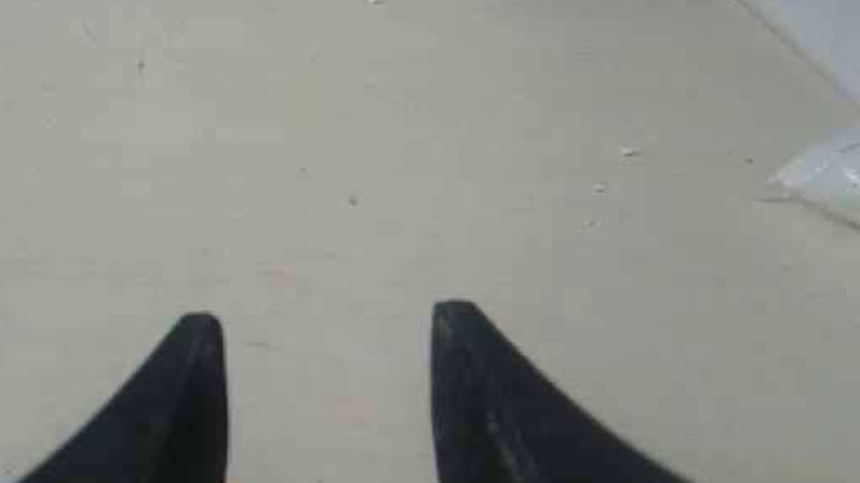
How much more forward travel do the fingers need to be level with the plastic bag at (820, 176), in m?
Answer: 0.240 metres
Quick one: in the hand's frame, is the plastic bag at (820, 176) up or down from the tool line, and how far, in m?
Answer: Down by 0.070 metres
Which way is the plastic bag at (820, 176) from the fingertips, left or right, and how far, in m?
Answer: Right by 0.224 metres
